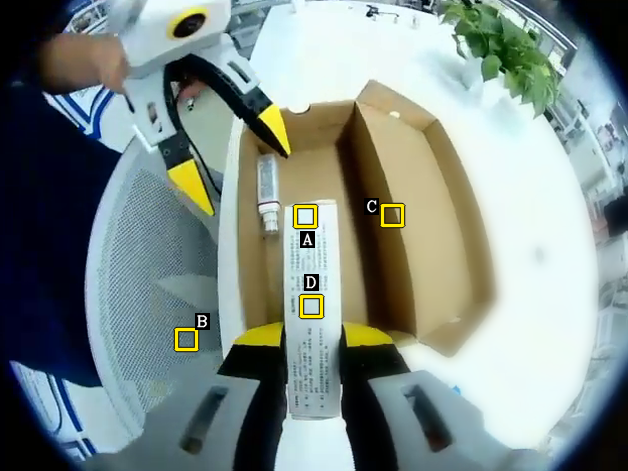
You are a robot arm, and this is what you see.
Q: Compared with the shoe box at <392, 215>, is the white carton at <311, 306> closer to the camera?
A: yes
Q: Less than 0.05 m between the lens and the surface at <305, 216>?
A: no
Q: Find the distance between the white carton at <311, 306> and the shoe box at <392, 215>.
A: 0.141 m
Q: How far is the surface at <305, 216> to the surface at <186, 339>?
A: 0.261 m
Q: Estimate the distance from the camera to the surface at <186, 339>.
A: 0.230 m
